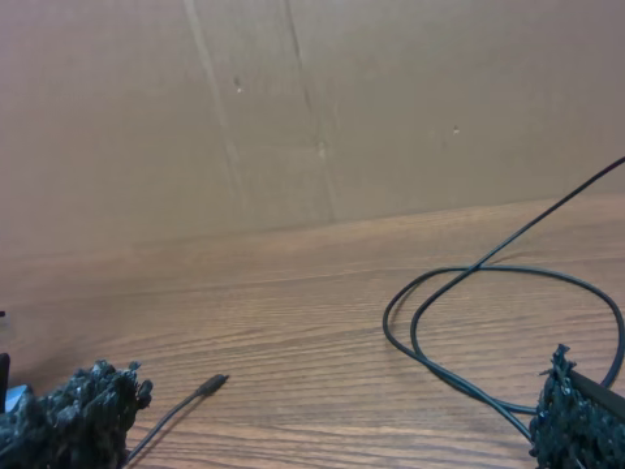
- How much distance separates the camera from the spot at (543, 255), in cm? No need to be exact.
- It's roughly 44 cm from the lens.
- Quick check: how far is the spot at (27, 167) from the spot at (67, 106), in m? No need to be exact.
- They're about 0.16 m apart.
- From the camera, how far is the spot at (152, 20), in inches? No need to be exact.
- 24 in or so.
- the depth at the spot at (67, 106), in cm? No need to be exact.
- Its depth is about 70 cm.
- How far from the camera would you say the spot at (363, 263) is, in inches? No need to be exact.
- Maybe 21 in.
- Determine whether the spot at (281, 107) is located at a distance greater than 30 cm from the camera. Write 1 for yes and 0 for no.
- 1
